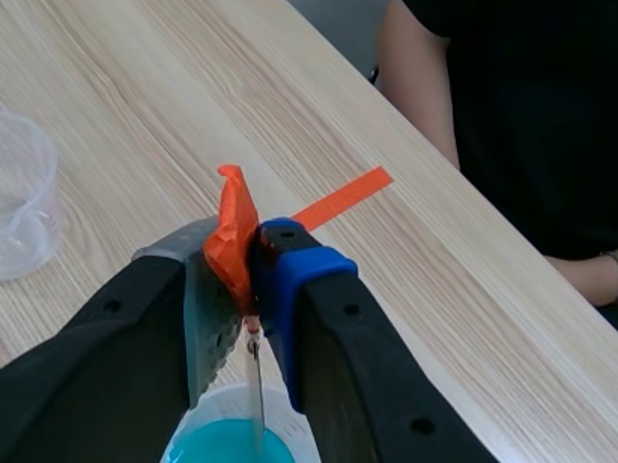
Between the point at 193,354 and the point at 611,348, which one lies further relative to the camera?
the point at 611,348

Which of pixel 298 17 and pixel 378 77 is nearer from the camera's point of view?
pixel 298 17

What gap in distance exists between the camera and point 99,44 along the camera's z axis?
542 mm

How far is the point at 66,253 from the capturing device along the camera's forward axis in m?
0.433

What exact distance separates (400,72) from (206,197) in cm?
33.8

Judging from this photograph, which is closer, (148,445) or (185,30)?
(148,445)

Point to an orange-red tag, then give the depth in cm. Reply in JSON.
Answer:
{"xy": [233, 235], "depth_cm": 11.3}

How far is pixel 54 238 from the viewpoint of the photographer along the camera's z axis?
1.323 ft

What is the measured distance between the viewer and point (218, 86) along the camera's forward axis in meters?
0.546

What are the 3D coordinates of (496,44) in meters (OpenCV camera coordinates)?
(0.209, -0.209, 0.652)

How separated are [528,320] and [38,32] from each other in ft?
1.650

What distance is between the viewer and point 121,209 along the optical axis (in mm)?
460

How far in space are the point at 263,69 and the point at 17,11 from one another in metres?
0.235

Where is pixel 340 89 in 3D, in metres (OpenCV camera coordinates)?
(0.031, -0.139, 0.577)

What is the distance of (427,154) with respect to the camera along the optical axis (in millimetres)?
557

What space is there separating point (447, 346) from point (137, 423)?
0.398 m

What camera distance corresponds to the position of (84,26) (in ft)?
1.800

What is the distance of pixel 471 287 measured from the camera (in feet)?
1.613
